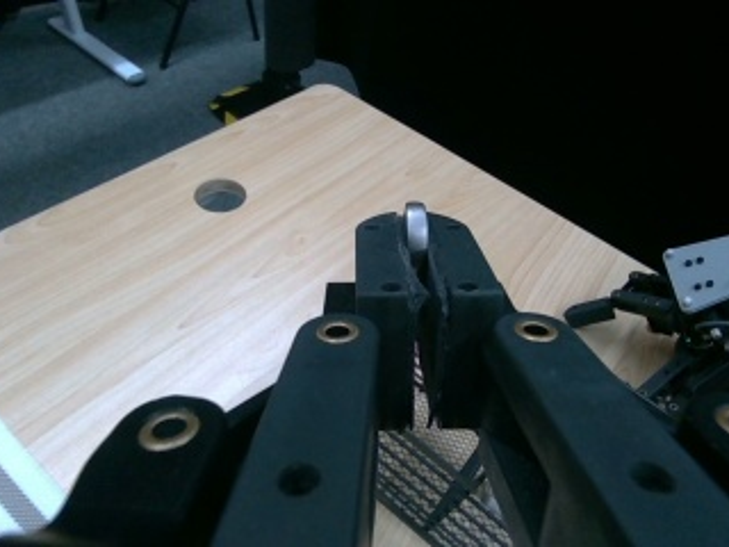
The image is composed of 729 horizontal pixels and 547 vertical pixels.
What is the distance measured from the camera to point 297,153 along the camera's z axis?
21.96 inches

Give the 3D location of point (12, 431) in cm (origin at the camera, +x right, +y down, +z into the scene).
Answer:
(-23.2, 10.5, 33.0)

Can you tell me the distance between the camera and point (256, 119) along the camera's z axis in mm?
589

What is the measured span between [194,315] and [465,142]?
1040 millimetres

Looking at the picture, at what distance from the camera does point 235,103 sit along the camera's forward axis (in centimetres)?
167.5

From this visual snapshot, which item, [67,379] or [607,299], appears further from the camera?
[607,299]

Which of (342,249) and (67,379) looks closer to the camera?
(67,379)

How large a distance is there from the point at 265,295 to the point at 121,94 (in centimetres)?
158.4

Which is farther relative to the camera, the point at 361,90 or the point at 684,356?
the point at 361,90

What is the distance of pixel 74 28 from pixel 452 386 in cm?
221.5

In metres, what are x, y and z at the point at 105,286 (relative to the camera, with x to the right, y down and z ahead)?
(-0.213, 0.010, 0.413)

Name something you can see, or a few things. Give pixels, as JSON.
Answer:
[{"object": "slim metal utensil", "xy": [415, 226]}]

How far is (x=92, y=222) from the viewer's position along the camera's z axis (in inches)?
17.90

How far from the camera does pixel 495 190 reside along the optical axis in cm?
56.6

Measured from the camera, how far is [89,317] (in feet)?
1.284

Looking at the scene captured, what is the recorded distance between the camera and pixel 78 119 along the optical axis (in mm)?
1568

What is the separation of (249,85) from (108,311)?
5.209 ft

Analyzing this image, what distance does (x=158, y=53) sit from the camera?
1886 millimetres
